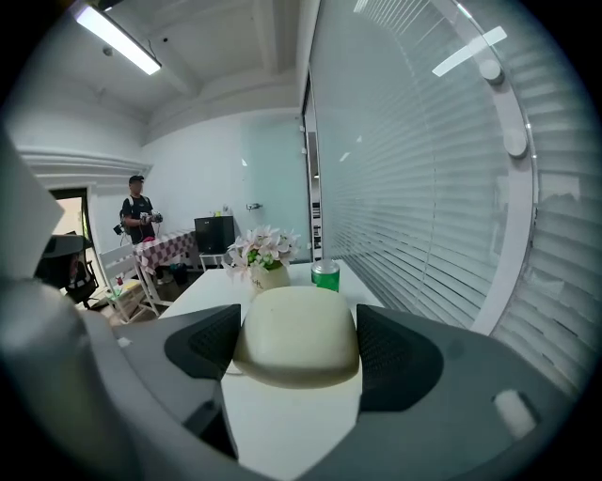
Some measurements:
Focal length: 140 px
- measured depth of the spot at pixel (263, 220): 2.05 metres
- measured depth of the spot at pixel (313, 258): 2.23 metres
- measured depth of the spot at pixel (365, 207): 0.48 metres
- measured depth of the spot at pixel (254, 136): 1.78 metres
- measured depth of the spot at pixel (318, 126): 0.91 metres
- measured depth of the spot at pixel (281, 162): 1.90 metres
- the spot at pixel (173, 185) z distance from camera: 1.82 metres
